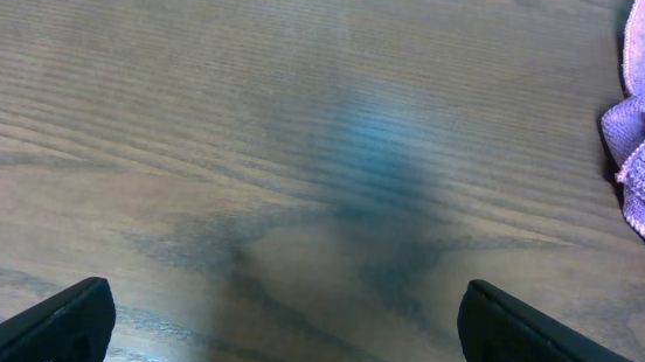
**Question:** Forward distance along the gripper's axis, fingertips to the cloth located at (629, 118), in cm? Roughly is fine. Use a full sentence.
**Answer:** Along where the gripper points, the separation between its tips and the cloth located at (629, 118) is 15 centimeters.

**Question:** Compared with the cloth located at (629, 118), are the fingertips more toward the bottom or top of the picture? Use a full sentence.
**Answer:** The fingertips are nearer the bottom of the picture than the cloth located at (629, 118).

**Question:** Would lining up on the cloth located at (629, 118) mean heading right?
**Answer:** yes

